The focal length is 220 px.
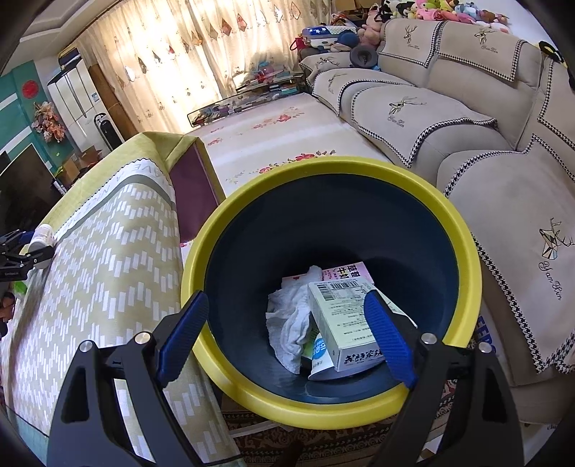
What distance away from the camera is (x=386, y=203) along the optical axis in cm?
20.7

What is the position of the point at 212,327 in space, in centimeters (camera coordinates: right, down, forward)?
(-5.6, 7.1, 15.4)

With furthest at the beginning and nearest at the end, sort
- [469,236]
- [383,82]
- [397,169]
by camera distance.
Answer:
[383,82] > [397,169] > [469,236]

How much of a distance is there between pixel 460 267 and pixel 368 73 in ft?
5.139

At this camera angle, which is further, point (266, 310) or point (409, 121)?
point (409, 121)

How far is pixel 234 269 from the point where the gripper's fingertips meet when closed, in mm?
104

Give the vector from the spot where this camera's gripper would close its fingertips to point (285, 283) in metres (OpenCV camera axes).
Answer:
(-0.001, 0.029, 0.164)

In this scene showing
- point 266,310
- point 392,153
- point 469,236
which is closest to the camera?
point 469,236

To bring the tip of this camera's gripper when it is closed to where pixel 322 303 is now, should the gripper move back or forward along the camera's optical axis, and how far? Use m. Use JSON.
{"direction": "forward", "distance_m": 0.079}

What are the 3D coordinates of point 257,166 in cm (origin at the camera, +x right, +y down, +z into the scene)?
(-15.1, -37.6, 116.2)

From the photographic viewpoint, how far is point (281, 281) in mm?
300

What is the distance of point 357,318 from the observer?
0.178 m

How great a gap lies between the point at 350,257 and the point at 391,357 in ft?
0.731

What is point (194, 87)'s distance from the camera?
202.6 cm

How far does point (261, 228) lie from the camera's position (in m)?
0.239

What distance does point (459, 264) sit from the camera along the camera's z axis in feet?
0.409

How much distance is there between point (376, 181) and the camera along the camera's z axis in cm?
20.3

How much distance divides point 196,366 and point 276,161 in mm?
1124

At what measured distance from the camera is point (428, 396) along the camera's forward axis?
4.1 cm

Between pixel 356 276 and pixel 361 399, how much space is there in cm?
19.9

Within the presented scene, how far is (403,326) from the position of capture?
0.076 meters

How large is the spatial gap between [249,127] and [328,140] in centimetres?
74.3

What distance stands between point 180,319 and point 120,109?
3011 mm

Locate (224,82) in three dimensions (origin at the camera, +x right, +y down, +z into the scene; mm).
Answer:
(-724, -1807, 2099)

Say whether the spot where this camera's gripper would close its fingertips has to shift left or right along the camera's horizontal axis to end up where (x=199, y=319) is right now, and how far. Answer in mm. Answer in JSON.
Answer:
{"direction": "left", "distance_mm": 42}

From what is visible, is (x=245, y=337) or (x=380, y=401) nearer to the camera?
(x=380, y=401)

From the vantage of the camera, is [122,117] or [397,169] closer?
[397,169]
